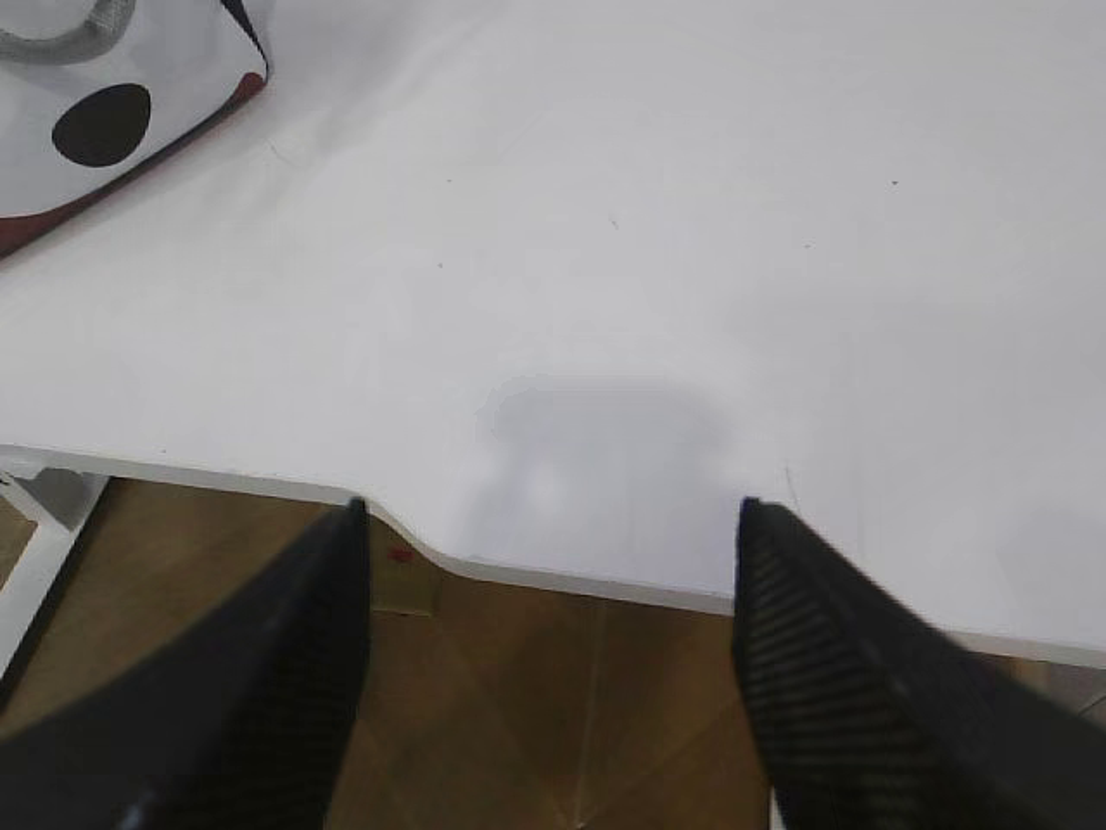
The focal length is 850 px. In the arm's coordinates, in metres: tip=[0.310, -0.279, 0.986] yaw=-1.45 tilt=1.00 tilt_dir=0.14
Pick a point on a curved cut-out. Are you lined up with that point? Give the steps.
Curved cut-out: pixel (519, 571)
Going straight down, the gripper lands at: (549, 775)
Gap right in the image ≈ -0.012 m
Gap up in the image ≈ 0.074 m
Image right, in the arm's axes = (cos(yaw), sin(yaw)) = (cos(-1.45), sin(-1.45)) = (0.121, -0.993)
Image up, in the arm's axes = (-sin(yaw), cos(yaw)) = (0.993, 0.121)
Move = gap right × image right + gap up × image up = -0.012 × (0.121, -0.993) + 0.074 × (0.993, 0.121) = (0.072, 0.021) m
New position = tip + move = (0.310, -0.279) + (0.072, 0.021) = (0.382, -0.258) m
Length of the move = √(0.072² + 0.021²) = 0.075 m
Lined up (within 0.02 m)? 0.075 ≥ 0.02, so no
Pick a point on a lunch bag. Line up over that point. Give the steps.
Lunch bag: pixel (123, 104)
Going straight down, the gripper lands at: (549, 775)
Gap right in the image ≈ -0.216 m
Gap up in the image ≈ 0.317 m
Image right, in the arm's axes = (cos(yaw), sin(yaw)) = (cos(-1.45), sin(-1.45)) = (0.121, -0.993)
Image up, in the arm's axes = (-sin(yaw), cos(yaw)) = (0.993, 0.121)
Move = gap right × image right + gap up × image up = -0.216 × (0.121, -0.993) + 0.317 × (0.993, 0.121) = (0.289, 0.253) m
New position = tip + move = (0.310, -0.279) + (0.289, 0.253) = (0.599, -0.026) m
Length of the move = √(0.289² + 0.253²) = 0.384 m
Lined up already (within 0.02 m)? 0.384 ≥ 0.02, so no
